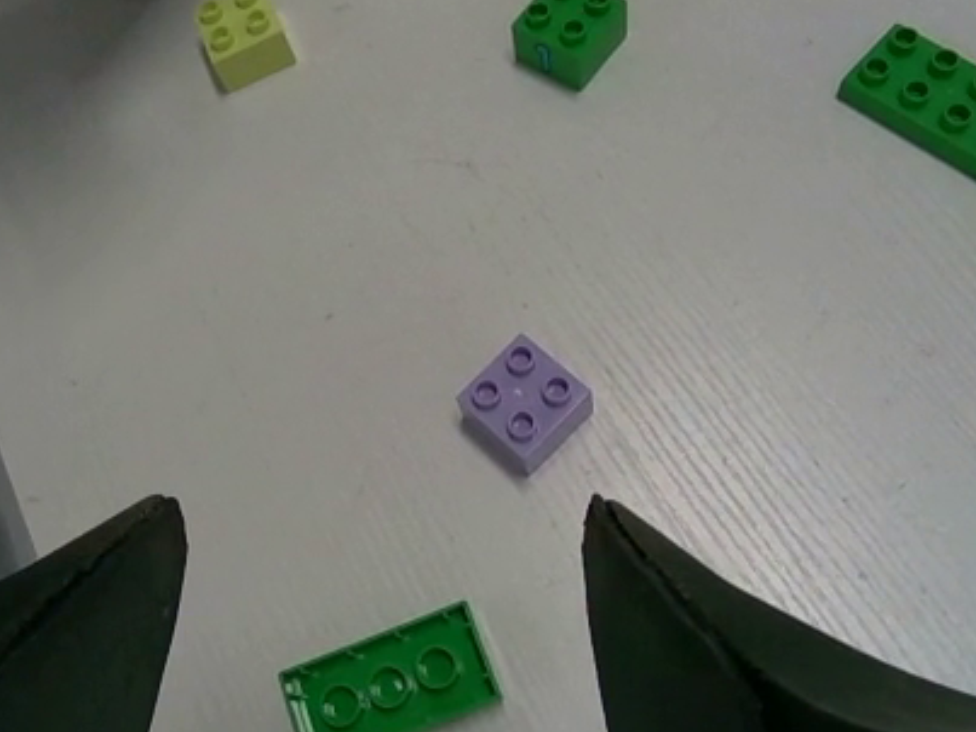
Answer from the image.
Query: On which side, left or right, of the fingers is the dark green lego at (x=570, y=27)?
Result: Right, judging by the image.
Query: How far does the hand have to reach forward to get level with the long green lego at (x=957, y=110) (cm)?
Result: 20.5 centimeters along the approach axis.
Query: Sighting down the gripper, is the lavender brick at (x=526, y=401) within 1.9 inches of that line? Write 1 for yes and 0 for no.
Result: 0
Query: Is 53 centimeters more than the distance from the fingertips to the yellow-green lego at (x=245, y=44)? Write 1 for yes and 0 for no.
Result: 1
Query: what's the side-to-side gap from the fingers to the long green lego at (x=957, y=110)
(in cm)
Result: Looks like 18.9 centimeters right.
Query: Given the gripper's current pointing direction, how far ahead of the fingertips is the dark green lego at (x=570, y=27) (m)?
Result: 0.254 meters along the approach axis.
